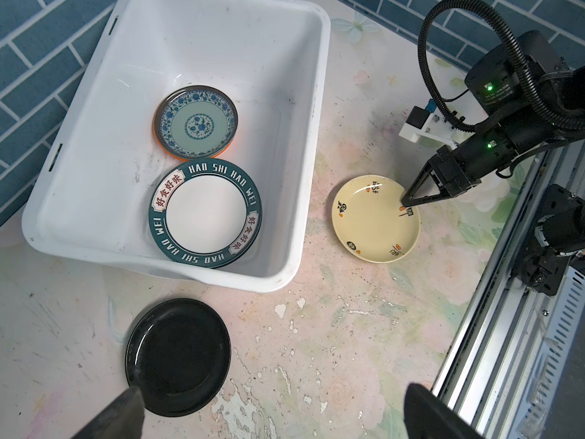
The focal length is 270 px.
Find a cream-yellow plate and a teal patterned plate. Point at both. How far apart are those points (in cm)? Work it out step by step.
Cream-yellow plate: at (376, 226), depth ≈ 46.7 cm
Teal patterned plate: at (196, 116), depth ≈ 48.5 cm
Difference across the image ≈ 37.2 cm
Depth difference = 48.5 - 46.7 = 1.8 cm
Total distance = sqrt(difference across the image^2 + depth difference^2) = sqrt(37.2^2 + 1.8^2) = 37.2 cm
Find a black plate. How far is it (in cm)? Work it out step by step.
Position in the image: (178, 347)
Opposite edges: (147, 312), (210, 400)
Size in pixels = sqrt((210 - 147)^2 + (400 - 312)^2) = 108 px
Actual size ≈ 15.1 cm
Depth = focal length * actual size / size in pixels = 270 * 15.1 / 108 = 37.8 cm
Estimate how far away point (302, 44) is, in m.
0.43
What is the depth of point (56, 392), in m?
0.38
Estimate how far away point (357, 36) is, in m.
0.59
